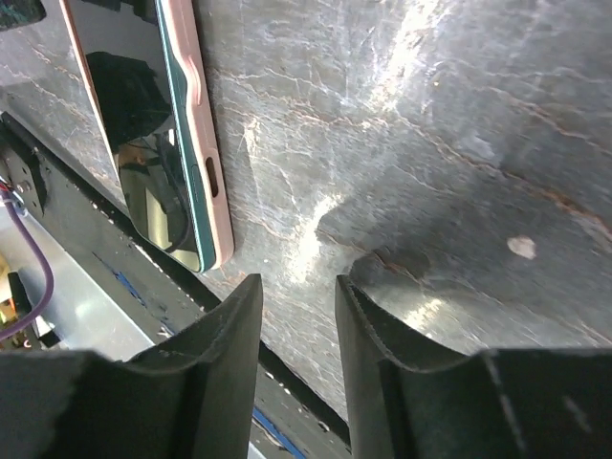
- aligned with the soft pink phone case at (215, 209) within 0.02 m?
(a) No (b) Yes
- (a)
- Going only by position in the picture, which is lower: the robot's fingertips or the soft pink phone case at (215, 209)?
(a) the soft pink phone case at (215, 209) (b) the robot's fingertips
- (b)
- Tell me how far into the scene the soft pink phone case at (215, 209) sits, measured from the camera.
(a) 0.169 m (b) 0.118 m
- (a)
